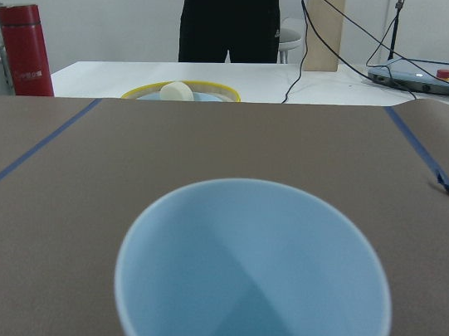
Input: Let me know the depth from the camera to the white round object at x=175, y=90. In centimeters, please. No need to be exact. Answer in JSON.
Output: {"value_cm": 72}
